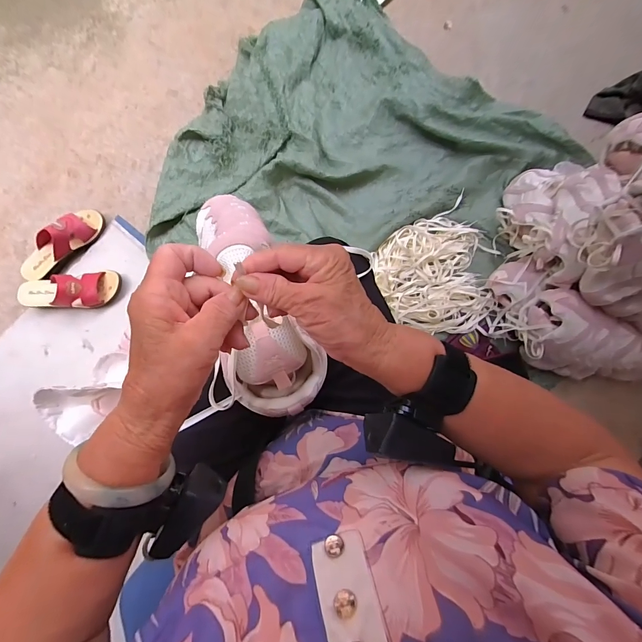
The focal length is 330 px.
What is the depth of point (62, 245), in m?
0.767
